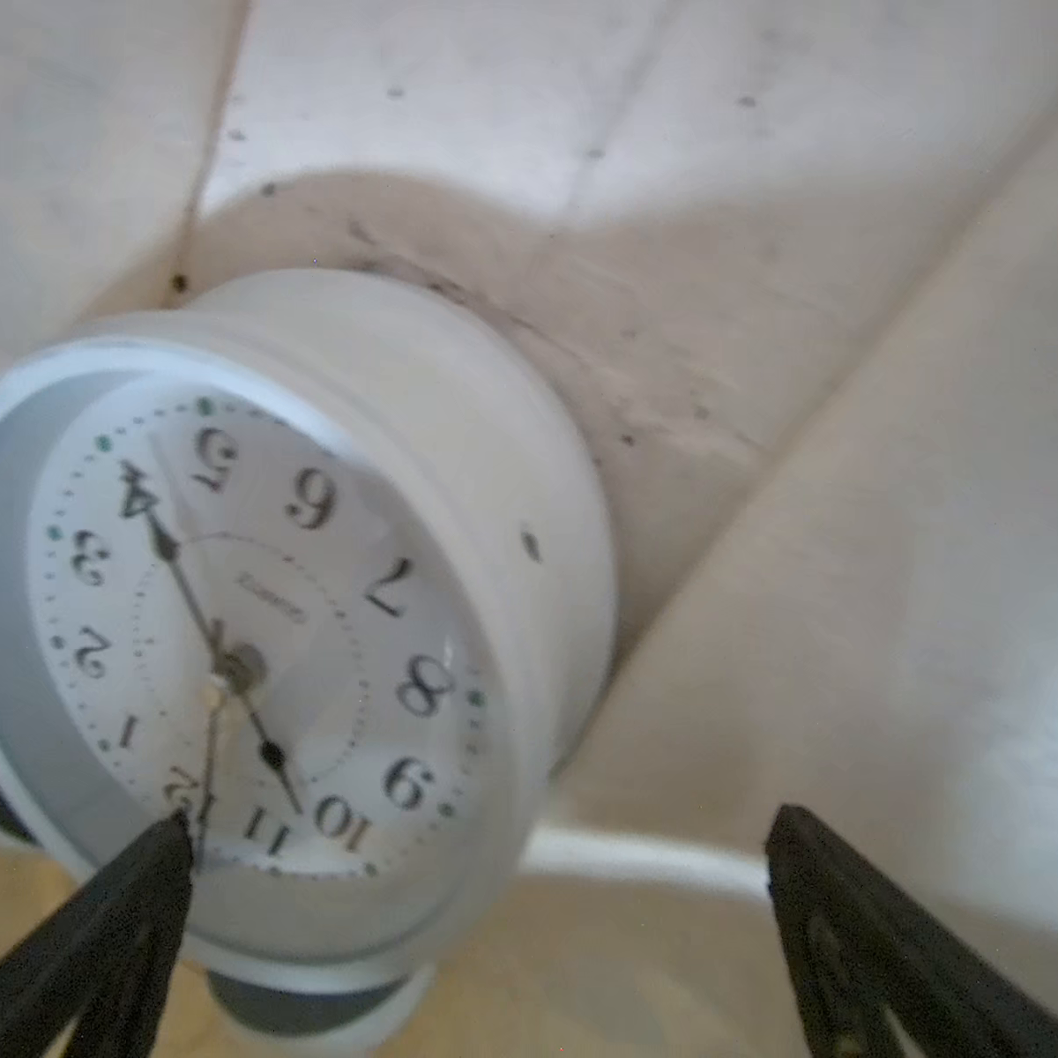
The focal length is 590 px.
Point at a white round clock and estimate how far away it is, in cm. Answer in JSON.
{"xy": [320, 490], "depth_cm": 9.4}
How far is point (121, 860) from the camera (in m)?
0.08
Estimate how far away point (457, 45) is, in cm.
9.1
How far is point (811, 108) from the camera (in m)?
0.09
